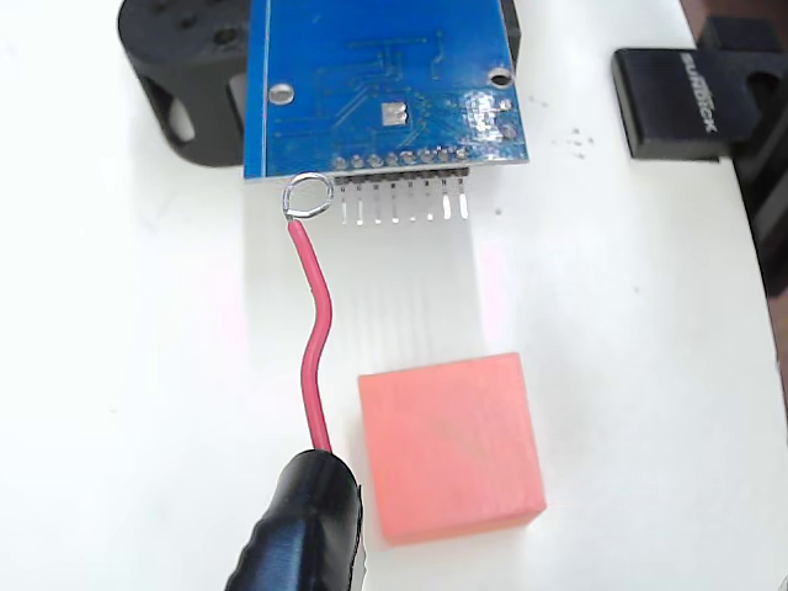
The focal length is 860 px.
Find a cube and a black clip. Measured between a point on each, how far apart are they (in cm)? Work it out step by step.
Cube: pixel (450, 445), depth ≈ 25.7 cm
Black clip: pixel (677, 104), depth ≈ 34.0 cm
Offset across the image ≈ 16.4 cm
Depth offset = 34.0 − 25.7 = 8.3 cm
Total distance = √(offset across the image² + depth offset²) = √(16.4² + 8.3²) = 18.4 cm
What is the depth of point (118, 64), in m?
0.371
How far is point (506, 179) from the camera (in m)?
0.344
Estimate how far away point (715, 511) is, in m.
0.292
